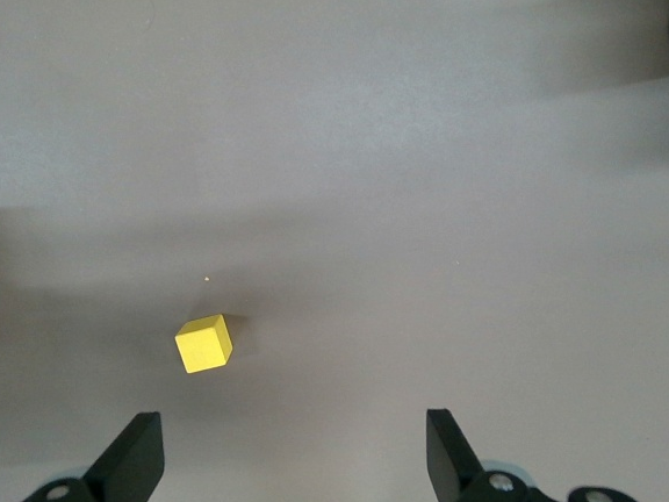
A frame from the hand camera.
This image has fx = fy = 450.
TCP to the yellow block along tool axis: 347 mm
